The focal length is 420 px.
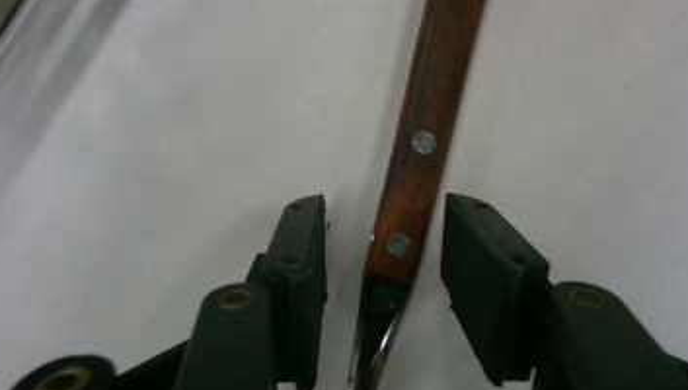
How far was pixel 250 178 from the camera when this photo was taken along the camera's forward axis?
0.118m

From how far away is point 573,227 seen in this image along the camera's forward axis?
115mm

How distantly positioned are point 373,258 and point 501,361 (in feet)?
0.135

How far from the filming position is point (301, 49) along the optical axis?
0.402 ft

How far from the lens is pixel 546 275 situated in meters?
0.069

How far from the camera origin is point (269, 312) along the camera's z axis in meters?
0.064

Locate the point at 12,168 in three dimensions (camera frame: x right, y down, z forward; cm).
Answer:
(-9.3, -0.7, 11.9)

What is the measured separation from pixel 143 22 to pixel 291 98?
0.162 ft

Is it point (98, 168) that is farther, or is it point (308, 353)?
point (98, 168)

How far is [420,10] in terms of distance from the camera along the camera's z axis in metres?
0.123

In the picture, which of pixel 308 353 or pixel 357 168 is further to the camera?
pixel 357 168

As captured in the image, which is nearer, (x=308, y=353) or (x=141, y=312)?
(x=308, y=353)

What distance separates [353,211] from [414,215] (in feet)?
0.059

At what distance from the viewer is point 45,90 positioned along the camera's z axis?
4.79 inches

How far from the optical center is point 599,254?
114mm

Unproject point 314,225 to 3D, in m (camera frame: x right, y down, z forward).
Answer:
(-0.006, 0.006, 0.084)

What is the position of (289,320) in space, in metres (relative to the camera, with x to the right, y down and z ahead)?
(-0.009, 0.020, 0.068)

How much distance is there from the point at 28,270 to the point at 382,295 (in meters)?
0.096

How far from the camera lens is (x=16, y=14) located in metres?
0.121

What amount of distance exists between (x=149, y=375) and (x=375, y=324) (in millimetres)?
59

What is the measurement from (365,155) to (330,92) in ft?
0.068
